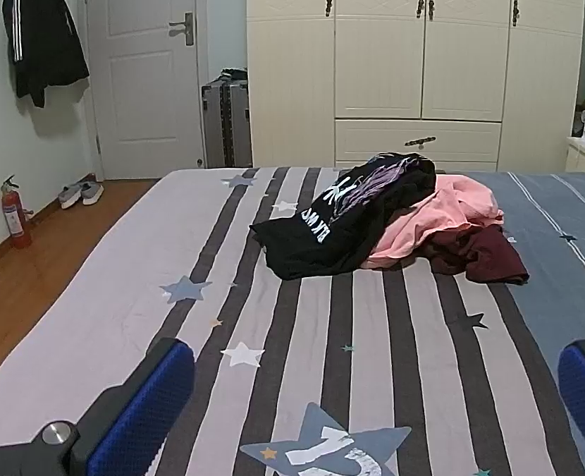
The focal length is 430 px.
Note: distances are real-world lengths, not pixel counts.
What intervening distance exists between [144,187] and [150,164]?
18.6cm

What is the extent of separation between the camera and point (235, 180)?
1.34 m

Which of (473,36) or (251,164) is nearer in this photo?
(473,36)

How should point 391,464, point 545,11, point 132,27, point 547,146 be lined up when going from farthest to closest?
point 132,27 → point 547,146 → point 545,11 → point 391,464

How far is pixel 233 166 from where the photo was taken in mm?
2201

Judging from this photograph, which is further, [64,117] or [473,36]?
[64,117]

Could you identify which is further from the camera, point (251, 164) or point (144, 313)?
point (251, 164)

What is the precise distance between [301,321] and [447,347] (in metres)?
0.25

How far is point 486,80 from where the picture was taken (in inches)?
67.93

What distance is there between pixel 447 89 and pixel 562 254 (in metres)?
1.17

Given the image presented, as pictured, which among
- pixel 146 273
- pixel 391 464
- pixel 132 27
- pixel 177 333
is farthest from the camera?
pixel 132 27

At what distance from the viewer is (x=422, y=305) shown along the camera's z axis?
2.468 feet

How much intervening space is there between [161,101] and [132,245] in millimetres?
1756

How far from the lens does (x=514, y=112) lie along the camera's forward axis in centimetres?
177.2

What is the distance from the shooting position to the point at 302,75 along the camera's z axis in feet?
6.04

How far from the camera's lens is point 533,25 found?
156.6 centimetres

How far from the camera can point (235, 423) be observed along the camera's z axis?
22.00 inches

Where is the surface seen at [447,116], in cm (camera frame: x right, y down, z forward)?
(70.1, -55.8, 183.4)

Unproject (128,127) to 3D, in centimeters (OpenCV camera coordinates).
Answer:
(-108.8, -68.4, 261.2)

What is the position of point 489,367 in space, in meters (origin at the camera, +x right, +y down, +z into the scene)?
(0.294, 0.205, 0.594)

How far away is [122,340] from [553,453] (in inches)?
27.61

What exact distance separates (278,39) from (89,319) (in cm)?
147.1

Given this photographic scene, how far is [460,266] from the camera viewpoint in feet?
2.73
